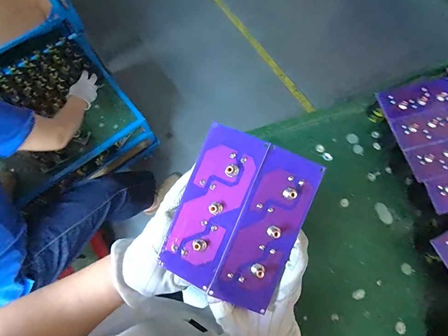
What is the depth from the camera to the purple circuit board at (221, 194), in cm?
24.3
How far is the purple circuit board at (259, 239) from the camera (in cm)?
23.8
